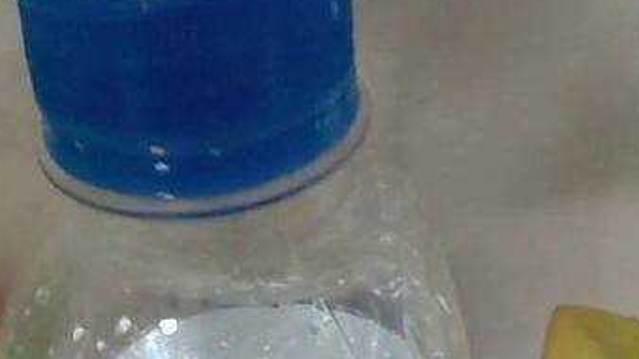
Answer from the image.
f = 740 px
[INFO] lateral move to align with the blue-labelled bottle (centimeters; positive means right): -0.4
